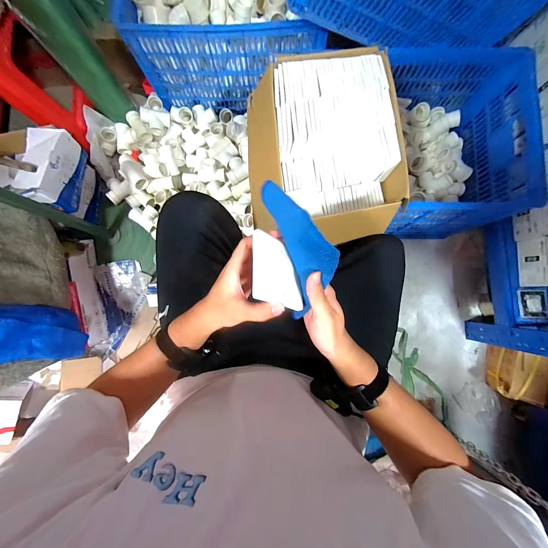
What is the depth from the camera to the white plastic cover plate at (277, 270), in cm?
31.2
